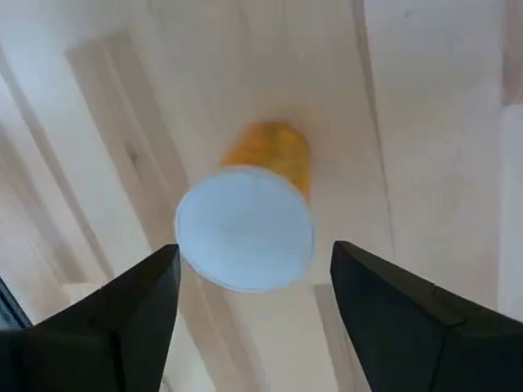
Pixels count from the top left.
Q1. Distance from the end of the fingers to the white cap, please. Give it in centimeters.
A1. approximately 1.0 cm

